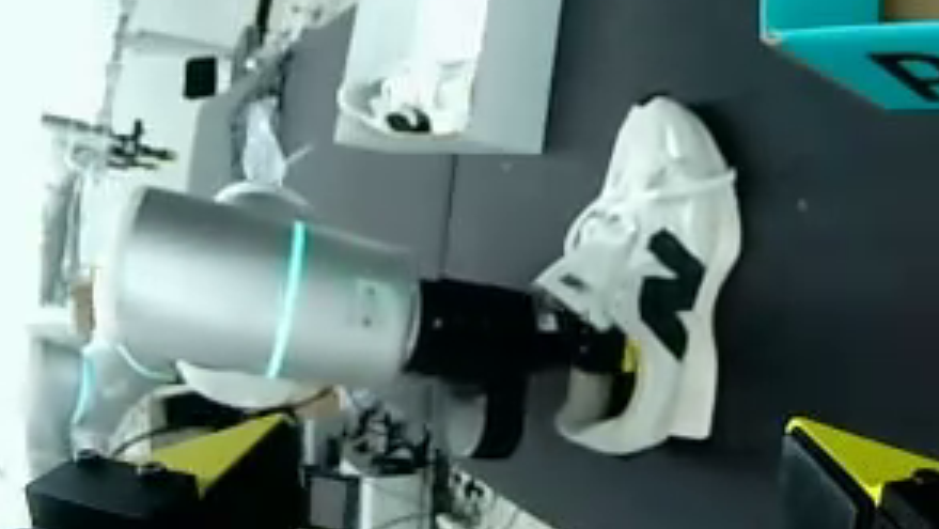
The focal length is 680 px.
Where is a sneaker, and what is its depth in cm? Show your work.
Position in the image: (648, 254)
Endpoints: (609, 453), (663, 101)
Size in the image = √((663 - 609)² + (453 - 101)²) = 356 px
Physical size ≈ 28.1 cm
Distance = focal length · physical size / size in the image = 680 · 28.1 / 356 = 53.7 cm
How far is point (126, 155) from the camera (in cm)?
158.7
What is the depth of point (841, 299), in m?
0.45
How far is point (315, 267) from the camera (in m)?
0.37
